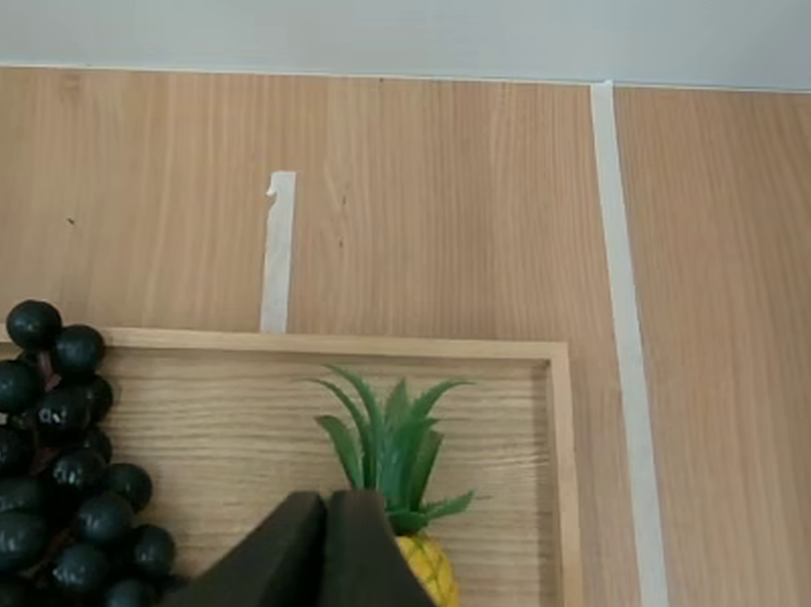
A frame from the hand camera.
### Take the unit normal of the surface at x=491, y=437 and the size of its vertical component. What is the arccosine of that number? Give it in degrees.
0°

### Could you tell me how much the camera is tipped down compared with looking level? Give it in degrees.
69°

